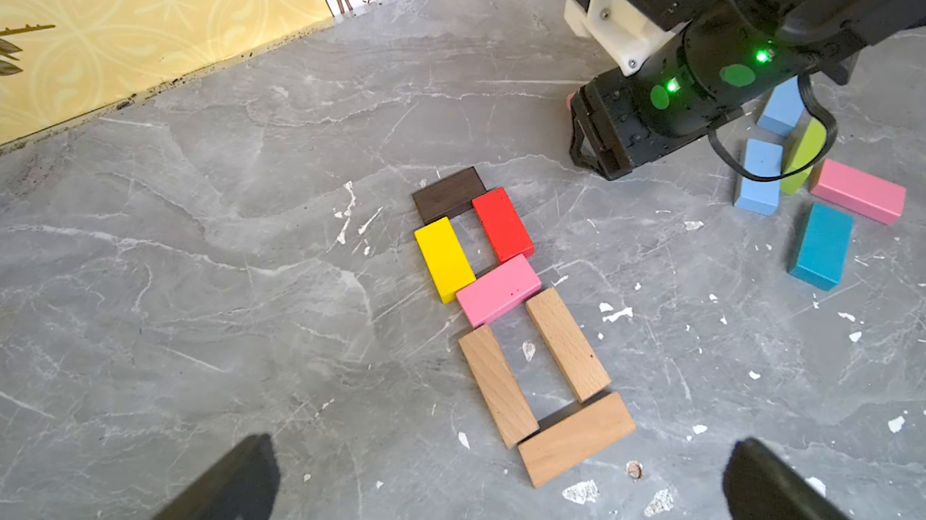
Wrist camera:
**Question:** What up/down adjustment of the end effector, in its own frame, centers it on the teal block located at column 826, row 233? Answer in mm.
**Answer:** The gripper's vertical error to the teal block located at column 826, row 233, expressed in its own frame, is 92 mm down.

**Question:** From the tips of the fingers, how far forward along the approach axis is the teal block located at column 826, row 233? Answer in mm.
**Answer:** Around 239 mm forward.

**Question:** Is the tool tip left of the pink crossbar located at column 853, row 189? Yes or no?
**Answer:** yes

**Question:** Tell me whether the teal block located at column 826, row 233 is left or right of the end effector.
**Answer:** I'd say right.

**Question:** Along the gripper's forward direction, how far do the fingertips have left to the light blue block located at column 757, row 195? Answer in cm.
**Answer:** 26.9 cm.

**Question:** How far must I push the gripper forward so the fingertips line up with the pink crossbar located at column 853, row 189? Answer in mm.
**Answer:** Close to 268 mm.

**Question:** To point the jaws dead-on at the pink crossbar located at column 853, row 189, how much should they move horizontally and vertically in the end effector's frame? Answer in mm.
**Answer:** The alignment correction needed for the pink crossbar located at column 853, row 189 in gripper coordinates is 287 mm right and 71 mm down.

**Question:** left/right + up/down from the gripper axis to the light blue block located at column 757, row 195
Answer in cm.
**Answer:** The in-plane displacement from the gripper axis to the light blue block located at column 757, row 195 amounts to 21.2 cm right and 7.6 cm down.

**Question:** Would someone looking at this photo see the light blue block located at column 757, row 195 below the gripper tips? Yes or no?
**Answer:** No.

